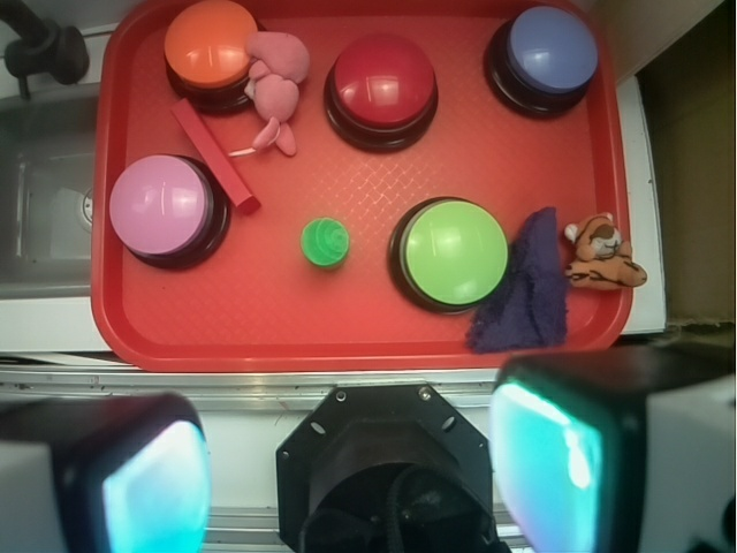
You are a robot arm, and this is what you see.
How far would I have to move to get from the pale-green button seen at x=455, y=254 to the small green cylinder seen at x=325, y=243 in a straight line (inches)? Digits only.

3.5

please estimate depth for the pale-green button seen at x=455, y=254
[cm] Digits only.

25.6

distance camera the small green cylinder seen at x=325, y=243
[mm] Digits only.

237

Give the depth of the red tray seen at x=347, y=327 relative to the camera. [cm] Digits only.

29.1

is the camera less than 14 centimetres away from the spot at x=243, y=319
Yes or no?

No

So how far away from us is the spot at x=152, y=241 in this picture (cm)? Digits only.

26.7

